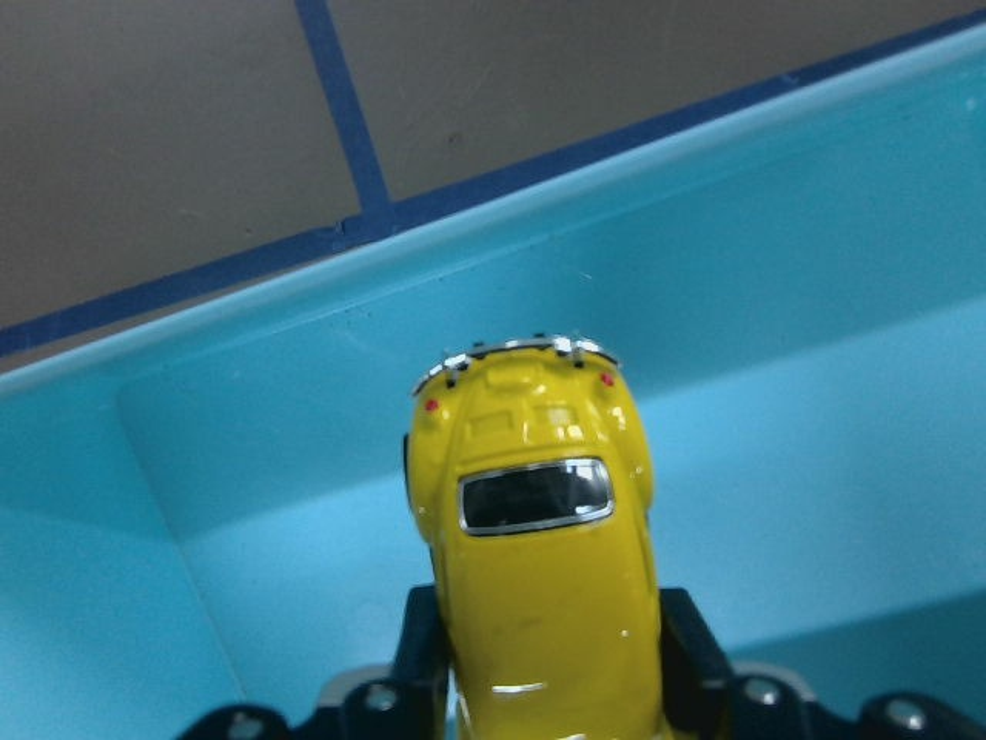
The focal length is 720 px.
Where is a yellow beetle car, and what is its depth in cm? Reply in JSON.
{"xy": [529, 458], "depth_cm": 13.3}
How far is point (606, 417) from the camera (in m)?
0.14
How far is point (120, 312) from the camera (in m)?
0.26
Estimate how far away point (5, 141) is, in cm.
25.4
